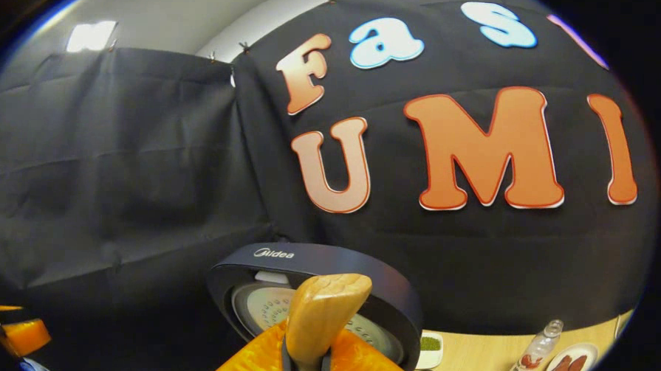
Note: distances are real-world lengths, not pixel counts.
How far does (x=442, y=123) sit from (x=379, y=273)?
503 mm

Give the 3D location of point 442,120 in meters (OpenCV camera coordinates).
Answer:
(0.271, -0.184, 0.510)

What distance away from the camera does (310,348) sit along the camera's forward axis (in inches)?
3.22

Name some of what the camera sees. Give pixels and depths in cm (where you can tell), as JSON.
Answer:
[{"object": "bottle", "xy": [530, 360]}, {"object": "small dish", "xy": [433, 355], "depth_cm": 36.4}, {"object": "plate", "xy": [567, 368]}]

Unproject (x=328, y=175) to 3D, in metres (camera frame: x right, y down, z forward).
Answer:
(-0.006, -0.038, 0.760)

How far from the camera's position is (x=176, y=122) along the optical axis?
829mm

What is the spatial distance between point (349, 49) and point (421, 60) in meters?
0.248

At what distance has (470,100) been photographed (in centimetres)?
45.6

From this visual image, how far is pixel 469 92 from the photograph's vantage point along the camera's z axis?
0.455 meters

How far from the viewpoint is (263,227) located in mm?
1069

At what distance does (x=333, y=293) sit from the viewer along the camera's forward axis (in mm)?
83

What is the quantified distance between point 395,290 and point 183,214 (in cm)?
88.7

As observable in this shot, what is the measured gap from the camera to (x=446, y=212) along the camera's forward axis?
20.85 inches

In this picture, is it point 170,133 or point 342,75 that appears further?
point 170,133

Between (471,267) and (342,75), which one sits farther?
(342,75)

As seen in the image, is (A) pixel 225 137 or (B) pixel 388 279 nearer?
(B) pixel 388 279

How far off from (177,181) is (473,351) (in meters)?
1.162

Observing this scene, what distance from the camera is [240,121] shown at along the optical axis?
3.601 ft
